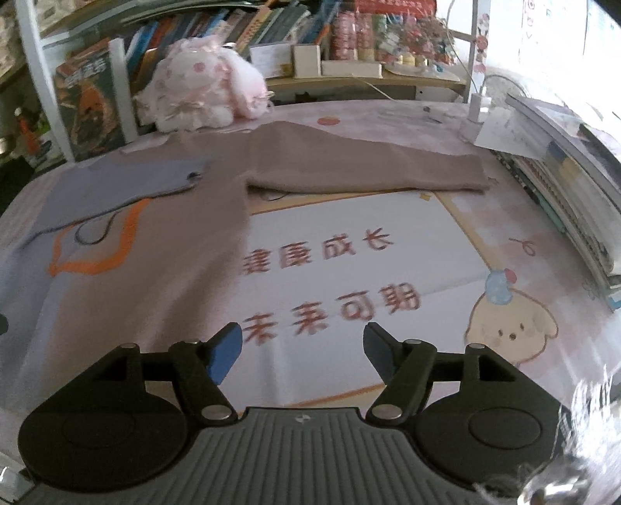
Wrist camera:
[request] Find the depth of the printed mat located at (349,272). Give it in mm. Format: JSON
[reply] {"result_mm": 235}
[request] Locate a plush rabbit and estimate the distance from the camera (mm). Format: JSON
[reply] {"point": [202, 97], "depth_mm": 412}
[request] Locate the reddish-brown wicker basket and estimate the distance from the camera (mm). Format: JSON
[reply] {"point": null, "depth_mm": null}
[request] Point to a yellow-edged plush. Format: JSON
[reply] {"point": null}
